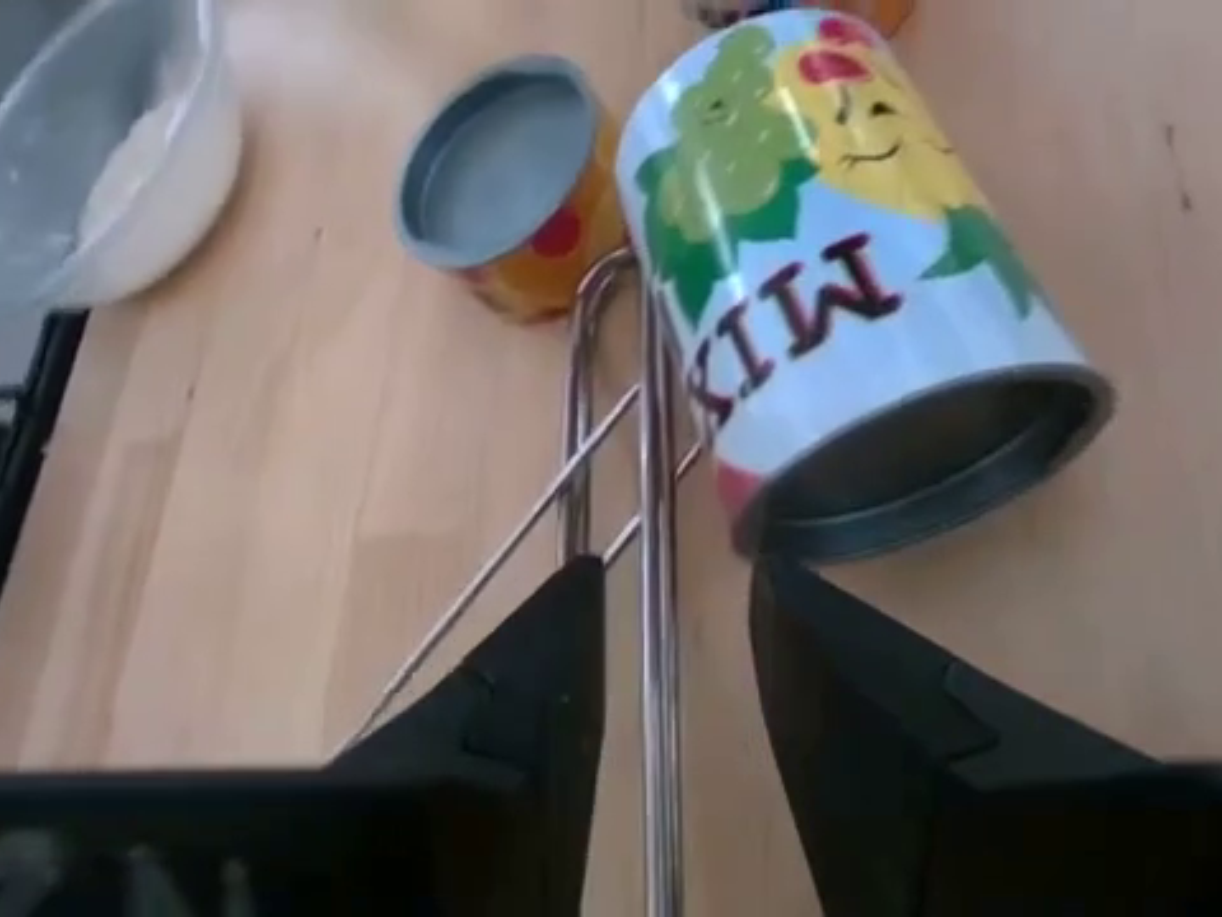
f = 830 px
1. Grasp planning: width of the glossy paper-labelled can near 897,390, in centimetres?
5.6 centimeters
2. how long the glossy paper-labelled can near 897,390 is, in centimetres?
10.2 centimeters
